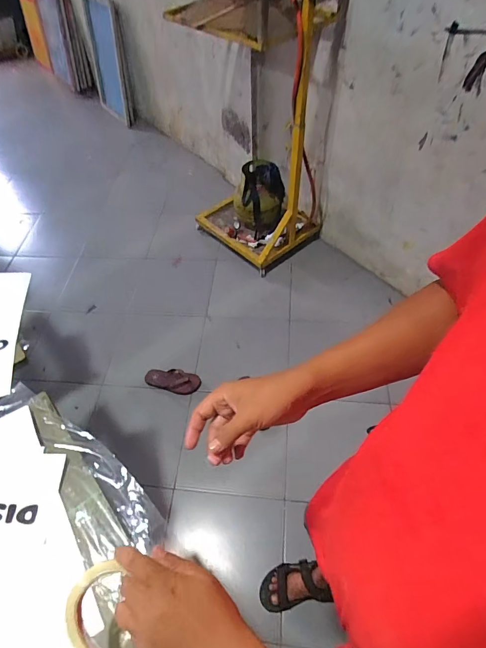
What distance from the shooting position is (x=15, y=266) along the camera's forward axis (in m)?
2.17

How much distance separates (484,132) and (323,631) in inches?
61.51

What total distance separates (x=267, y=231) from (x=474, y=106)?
41.58 inches

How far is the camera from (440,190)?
163.0 centimetres

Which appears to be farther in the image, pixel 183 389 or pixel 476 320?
pixel 183 389

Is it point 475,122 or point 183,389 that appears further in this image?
point 183,389

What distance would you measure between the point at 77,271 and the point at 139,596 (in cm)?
181.3

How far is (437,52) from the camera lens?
4.022 feet

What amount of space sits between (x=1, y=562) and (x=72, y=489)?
111 mm

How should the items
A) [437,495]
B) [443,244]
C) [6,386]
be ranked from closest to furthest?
[437,495]
[6,386]
[443,244]

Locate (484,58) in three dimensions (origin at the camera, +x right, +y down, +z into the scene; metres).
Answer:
(0.660, -0.725, 1.126)

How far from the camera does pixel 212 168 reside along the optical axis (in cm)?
257.4

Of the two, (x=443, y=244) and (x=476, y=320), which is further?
(x=443, y=244)

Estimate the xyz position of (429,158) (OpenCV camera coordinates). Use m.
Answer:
(0.681, -0.609, 1.489)

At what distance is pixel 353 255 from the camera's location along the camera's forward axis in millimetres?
2087

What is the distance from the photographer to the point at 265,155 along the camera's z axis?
2241 millimetres

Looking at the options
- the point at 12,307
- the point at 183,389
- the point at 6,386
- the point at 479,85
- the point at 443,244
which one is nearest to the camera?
the point at 6,386

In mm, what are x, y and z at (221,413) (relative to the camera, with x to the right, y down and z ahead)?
(-25, 102, 438)

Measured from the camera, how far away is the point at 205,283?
209.6cm

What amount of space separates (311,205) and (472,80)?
880 millimetres

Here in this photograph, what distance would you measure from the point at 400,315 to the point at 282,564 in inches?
41.69

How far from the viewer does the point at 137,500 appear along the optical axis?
502mm

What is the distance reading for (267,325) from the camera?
1.78 m
